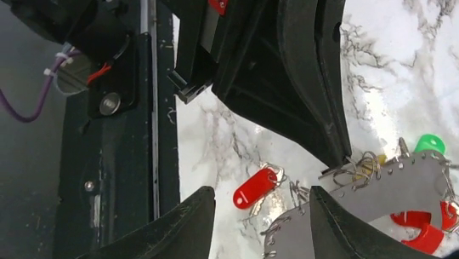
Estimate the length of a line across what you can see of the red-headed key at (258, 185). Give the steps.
Physical size ≈ 5.3 cm
Edge pixels: (240, 209), (275, 165)
Size in pixels = √((275 - 240)² + (209 - 165)²) = 56 px
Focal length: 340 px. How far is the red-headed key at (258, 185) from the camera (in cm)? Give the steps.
Depth = focal length × physical size / size in pixels = 340 × 5.3 / 56 = 32.2 cm
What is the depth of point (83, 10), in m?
0.357
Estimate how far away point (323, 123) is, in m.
0.171
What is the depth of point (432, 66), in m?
0.304
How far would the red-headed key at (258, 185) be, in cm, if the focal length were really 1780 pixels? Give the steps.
Depth = focal length × physical size / size in pixels = 1780 × 5.3 / 56 = 168.5 cm
